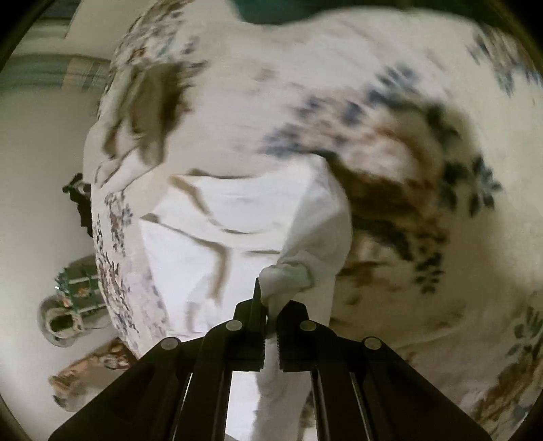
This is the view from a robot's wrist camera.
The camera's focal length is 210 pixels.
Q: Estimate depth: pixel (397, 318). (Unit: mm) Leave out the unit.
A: 163
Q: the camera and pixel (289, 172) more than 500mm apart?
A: No
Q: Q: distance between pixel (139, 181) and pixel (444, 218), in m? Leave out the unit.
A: 0.476
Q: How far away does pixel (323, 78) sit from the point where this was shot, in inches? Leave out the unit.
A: 6.5
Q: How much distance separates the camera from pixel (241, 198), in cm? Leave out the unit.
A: 23.3
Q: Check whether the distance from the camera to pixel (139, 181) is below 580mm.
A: Yes
